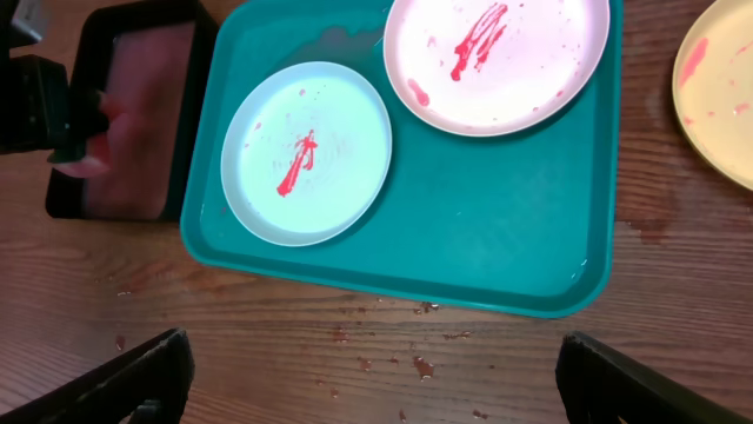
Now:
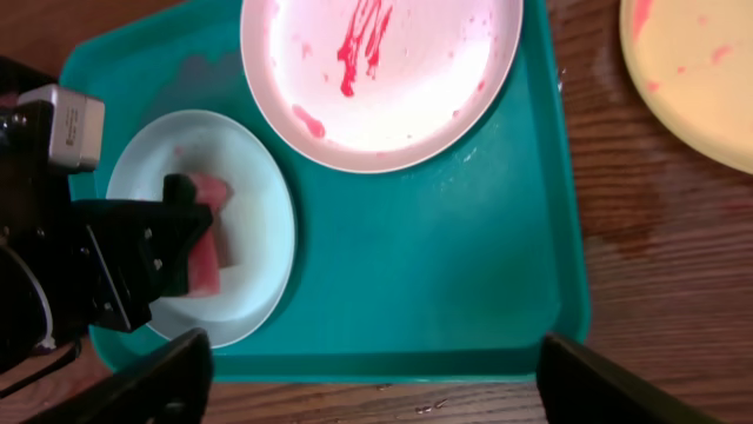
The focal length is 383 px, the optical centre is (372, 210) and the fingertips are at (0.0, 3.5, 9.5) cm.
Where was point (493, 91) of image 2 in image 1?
[568, 97]
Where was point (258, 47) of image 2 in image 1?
[396, 30]
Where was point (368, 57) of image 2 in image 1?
[479, 55]
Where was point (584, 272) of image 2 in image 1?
[610, 248]
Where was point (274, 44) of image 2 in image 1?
[407, 31]
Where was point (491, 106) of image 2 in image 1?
[564, 108]
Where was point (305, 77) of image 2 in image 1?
[425, 59]
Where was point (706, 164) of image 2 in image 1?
[722, 185]
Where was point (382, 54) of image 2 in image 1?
[490, 56]
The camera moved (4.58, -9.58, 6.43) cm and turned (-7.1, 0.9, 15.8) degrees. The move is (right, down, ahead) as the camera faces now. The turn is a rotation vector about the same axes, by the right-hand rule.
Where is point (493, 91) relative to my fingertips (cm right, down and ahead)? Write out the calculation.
Same point in image 1: (568, 97)
Lens distortion: small
Corrected for the turn = (568, 97) rotated by (7.1, -0.9, -15.8) degrees = (524, -7)
Parallax in y = -7 − 91 = -98 px
Pixels from centre = -7 − 210 = -217 px
Depth = (focal length × move down − pixels from centre × move ahead) ÷ parallax = (383 × (-9.58) − (-217) × 6.43) ÷ (-98) = (-3669.14 − (-1395.31)) ÷ (-98) = -2273.83 ÷ (-98) = 23.2 cm
Right of the camera = (x − centre x) × depth ÷ focal length = (493 − 372) × 23.2 ÷ 383 = 7.3 cm
Down from the camera = (y − centre y) × depth ÷ focal length = (91 − 210) × 23.2 ÷ 383 = -7.2 cm
Offset = (right, down, depth) − fingertips = (7.3, -7.2, 23.2) − (0.0, 3.5, 9.5) = (7.3, -10.7, 13.7) cm
Would the fingertips close on that exact spot? no
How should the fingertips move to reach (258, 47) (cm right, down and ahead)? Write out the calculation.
Same point in image 1: (396, 30)
Lens distortion: small
Corrected for the turn = (396, 30) rotated by (7.1, -0.9, -15.8) degrees = (331, -30)
Parallax in y = -30 − 47 = -77 px
Pixels from centre = -30 − 210 = -240 px
Depth = (focal length × move down − pixels from centre × move ahead) ÷ parallax = (383 × (-9.58) − (-240) × 6.43) ÷ (-77) = (-3669.14 − (-1543.2)) ÷ (-77) = -2125.94 ÷ (-77) = 27.6 cm
Right of the camera ≈ -8.4 cm
Down from the camera ≈ -11.8 cm
Offset = (right, down, depth) − fingertips = (-8.4, -11.8, 27.6) − (0.0, 3.5, 9.5) = (-8.4, -15.3, 18.1) cm
Would the fingertips close on that exact spot? no
